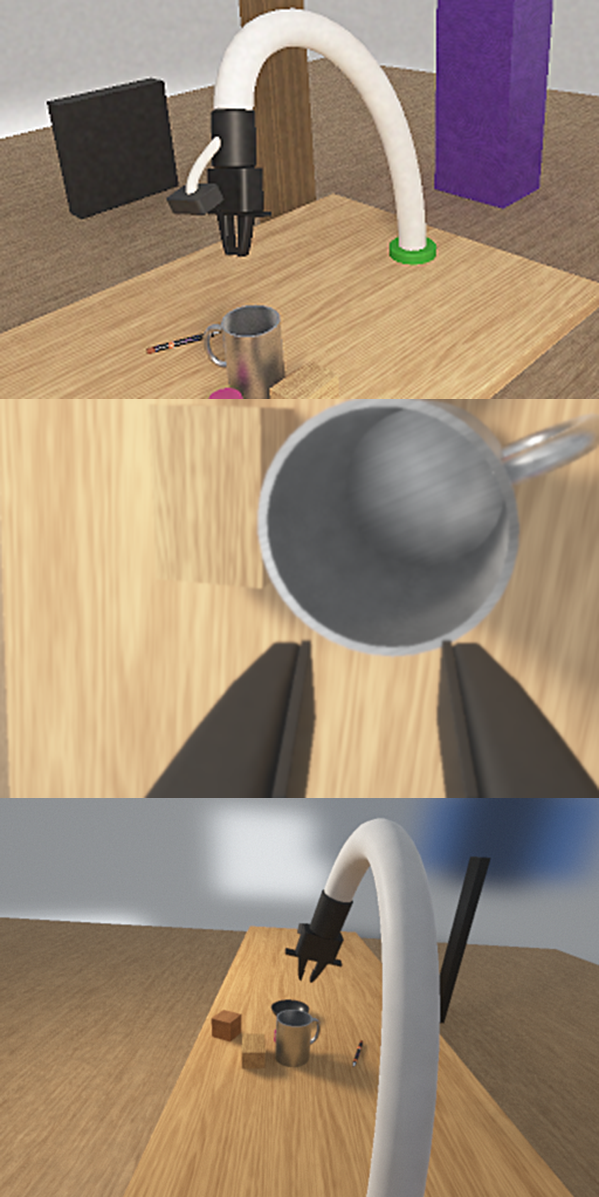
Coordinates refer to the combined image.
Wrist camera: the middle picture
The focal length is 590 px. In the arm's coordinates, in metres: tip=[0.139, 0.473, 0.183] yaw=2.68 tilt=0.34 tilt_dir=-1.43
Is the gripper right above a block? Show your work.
Block: pixel (212, 489)
Going straight down, the gripper lands at: (459, 495)
Error right in the image ≈ -0.104 m
Error up in the image ≈ 0.005 m
Image right, in the arm's axes = (cos(yaw), sin(yaw)) = (cos(2.68), sin(2.68)) = (-0.895, 0.445)
Image up, in the arm's axes = (-sin(yaw), cos(yaw)) = (-0.445, -0.895)
Move = error right × image right + error up × image up = -0.104 × (-0.895, 0.445) + 0.005 × (-0.445, -0.895) = (0.091, -0.051) m
Goal = tip + move = (0.139, 0.473) + (0.091, -0.051) = (0.230, 0.422) m
Distance to move = √(0.091² + (-0.051)²) = 0.104 m
Lined up (within 0.02 m)? 0.104 ≥ 0.02, so no
